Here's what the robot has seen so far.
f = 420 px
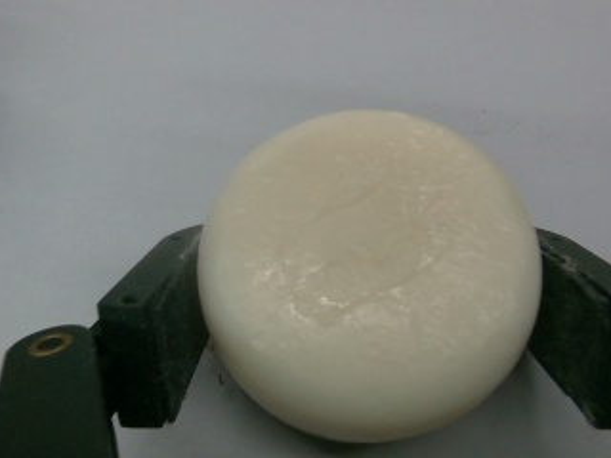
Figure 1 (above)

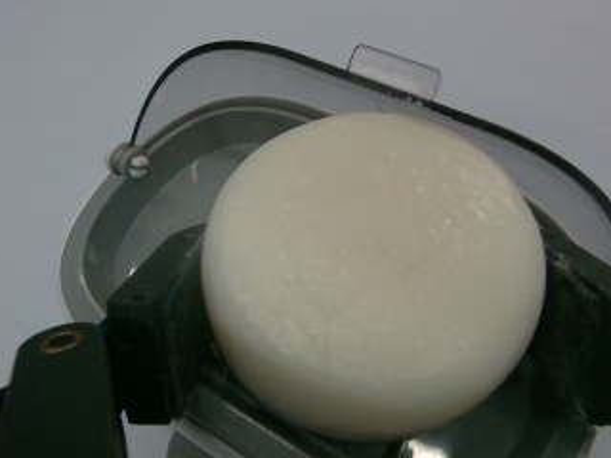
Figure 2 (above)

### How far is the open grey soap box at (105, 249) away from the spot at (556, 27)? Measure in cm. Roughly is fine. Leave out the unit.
20

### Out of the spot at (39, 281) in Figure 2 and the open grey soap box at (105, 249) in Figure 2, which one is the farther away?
spot at (39, 281) in Figure 2

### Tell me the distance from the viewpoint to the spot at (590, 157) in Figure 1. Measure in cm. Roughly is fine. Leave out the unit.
12

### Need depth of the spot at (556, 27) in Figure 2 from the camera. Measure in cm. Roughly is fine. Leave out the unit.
18

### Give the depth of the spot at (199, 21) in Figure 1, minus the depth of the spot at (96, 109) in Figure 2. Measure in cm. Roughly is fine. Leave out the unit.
-5

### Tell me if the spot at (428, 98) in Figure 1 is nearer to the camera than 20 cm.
Yes

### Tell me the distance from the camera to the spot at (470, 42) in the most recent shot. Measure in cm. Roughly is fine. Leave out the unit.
18

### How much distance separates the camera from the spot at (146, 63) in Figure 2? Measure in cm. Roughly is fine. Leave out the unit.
21

